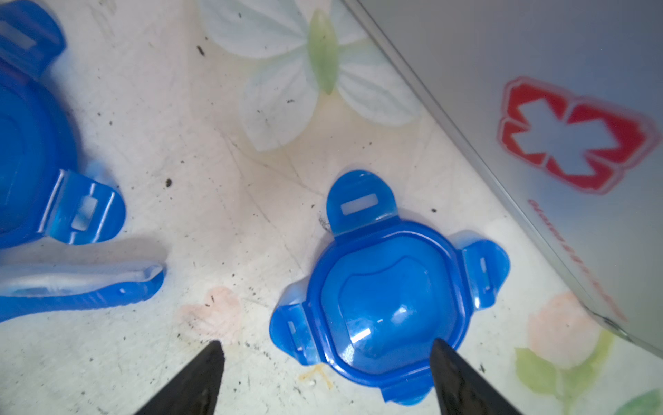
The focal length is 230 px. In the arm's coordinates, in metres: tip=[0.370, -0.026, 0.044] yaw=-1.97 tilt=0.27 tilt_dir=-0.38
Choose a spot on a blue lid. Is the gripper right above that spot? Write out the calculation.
Blue lid: pixel (397, 291)
Spot straight below the gripper: (327, 309)
Error right in the image ~ 0.036 m
Error up in the image ~ 0.010 m
Image right, in the arm's axes = (cos(yaw), sin(yaw)) = (cos(-1.97), sin(-1.97)) = (-0.389, -0.921)
Image up, in the arm's axes = (-sin(yaw), cos(yaw)) = (0.921, -0.389)
Move = error right * image right + error up * image up = 0.036 * (-0.389, -0.921) + 0.010 * (0.921, -0.389) = (-0.005, -0.037) m
Target = tip + move = (0.370, -0.026) + (-0.005, -0.037) = (0.365, -0.063) m
Length of the move = sqrt((-0.005)**2 + (-0.037)**2) = 0.037 m
Lined up (within 0.02 m)? 0.037 >= 0.02, so no
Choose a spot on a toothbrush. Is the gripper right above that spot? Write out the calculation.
Toothbrush: pixel (127, 288)
Spot straight below the gripper: (327, 309)
Error right in the image ~ -0.097 m
Error up in the image ~ 0.014 m
Image right, in the arm's axes = (cos(yaw), sin(yaw)) = (cos(-1.97), sin(-1.97)) = (-0.389, -0.921)
Image up, in the arm's axes = (-sin(yaw), cos(yaw)) = (0.921, -0.389)
Move = error right * image right + error up * image up = -0.097 * (-0.389, -0.921) + 0.014 * (0.921, -0.389) = (0.051, 0.084) m
Target = tip + move = (0.370, -0.026) + (0.051, 0.084) = (0.421, 0.058) m
Length of the move = sqrt(0.051**2 + 0.084**2) = 0.098 m
Lined up (within 0.02 m)? 0.098 >= 0.02, so no
